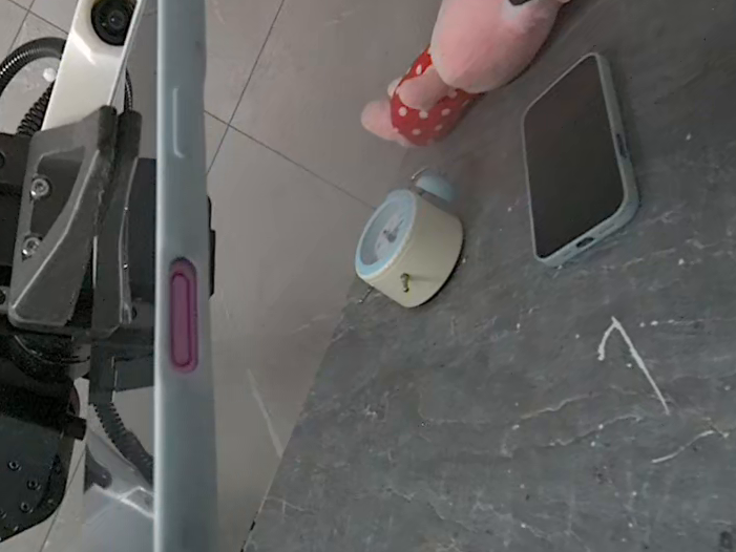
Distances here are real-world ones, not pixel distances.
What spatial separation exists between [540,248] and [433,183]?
133mm

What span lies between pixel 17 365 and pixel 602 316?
0.34 metres

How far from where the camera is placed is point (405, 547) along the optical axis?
0.53 m

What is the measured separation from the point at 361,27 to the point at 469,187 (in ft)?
1.00

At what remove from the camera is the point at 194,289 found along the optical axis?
0.419ft

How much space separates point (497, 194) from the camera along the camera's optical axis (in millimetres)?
614

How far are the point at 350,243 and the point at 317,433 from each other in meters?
0.24

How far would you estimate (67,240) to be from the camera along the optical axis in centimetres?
20.1

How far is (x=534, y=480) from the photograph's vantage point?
0.46m

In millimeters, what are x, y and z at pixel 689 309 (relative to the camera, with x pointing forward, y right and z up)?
(426, 158, -14)

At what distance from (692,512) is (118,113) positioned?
31.8cm

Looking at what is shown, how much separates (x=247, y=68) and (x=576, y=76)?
37.4 centimetres

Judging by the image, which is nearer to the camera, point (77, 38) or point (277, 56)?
point (77, 38)

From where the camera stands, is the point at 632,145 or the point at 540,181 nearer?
the point at 632,145

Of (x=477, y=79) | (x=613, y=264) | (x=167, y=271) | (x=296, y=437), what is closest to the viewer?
(x=167, y=271)

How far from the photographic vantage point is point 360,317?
72.2cm

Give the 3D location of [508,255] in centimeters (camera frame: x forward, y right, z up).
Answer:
(56.8, 9.5, 1.6)

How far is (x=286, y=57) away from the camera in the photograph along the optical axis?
816mm

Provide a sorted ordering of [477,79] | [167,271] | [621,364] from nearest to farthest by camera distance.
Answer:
[167,271] < [621,364] < [477,79]

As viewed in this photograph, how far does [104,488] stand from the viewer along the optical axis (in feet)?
0.46

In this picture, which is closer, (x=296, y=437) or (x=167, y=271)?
(x=167, y=271)

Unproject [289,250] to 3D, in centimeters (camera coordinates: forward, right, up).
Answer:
(82.7, -9.9, 2.9)

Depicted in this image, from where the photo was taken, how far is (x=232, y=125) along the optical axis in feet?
2.60
